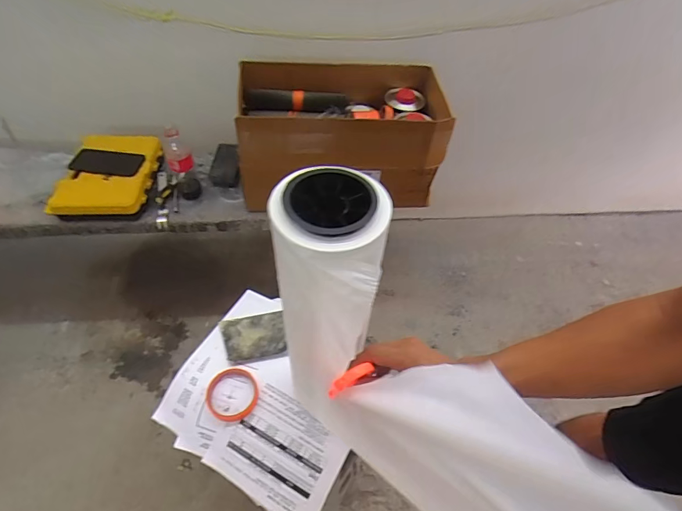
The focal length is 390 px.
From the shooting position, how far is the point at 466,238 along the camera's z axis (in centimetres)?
154.5

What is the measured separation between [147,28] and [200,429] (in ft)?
3.086

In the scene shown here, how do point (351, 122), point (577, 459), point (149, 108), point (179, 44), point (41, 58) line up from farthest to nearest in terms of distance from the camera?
point (149, 108), point (41, 58), point (179, 44), point (351, 122), point (577, 459)

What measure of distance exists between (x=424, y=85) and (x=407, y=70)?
5.5 cm

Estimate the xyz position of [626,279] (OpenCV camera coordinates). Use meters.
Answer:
(1.057, 0.087, 1.440)

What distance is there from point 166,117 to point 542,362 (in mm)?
1420

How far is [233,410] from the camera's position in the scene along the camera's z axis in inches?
26.60

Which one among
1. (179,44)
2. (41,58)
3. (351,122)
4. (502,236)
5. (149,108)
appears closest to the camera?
(351,122)

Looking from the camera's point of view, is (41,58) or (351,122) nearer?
(351,122)

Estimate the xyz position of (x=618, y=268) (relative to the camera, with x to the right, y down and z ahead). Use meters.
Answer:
(1.043, 0.049, 1.463)

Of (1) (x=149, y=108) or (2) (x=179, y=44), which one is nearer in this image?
(2) (x=179, y=44)

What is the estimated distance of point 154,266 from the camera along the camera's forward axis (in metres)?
1.295

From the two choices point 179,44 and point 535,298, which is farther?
point 535,298

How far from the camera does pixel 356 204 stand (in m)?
0.361

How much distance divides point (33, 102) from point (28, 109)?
34 mm

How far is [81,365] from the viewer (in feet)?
3.772

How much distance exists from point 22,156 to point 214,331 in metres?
0.787

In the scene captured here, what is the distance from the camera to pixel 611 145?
4.886 feet

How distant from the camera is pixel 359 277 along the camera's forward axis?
341 millimetres

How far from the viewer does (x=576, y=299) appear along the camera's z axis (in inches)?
54.65

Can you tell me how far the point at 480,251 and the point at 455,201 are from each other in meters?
0.220

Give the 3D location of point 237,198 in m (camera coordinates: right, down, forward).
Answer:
(-0.272, -0.150, 1.021)

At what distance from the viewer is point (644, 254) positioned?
149.9 cm
